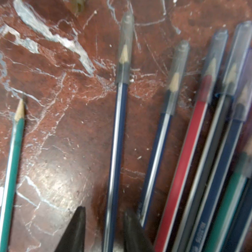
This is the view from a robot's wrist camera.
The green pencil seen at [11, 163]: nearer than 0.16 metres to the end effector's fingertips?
Yes.
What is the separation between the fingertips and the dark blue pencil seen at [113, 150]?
About 3 centimetres.
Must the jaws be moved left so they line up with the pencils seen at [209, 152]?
No.
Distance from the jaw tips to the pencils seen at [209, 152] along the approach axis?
About 2 centimetres.
